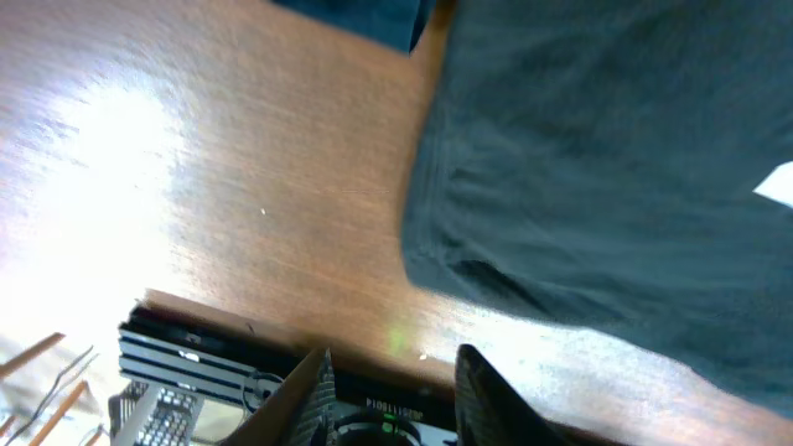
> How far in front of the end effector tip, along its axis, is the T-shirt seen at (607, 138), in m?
0.120
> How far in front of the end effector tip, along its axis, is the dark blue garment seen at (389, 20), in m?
0.096
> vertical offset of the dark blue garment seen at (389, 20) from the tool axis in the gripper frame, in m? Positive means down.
-0.074
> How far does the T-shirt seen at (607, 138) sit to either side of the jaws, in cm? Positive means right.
10.1
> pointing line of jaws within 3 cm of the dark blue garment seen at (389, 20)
Nope
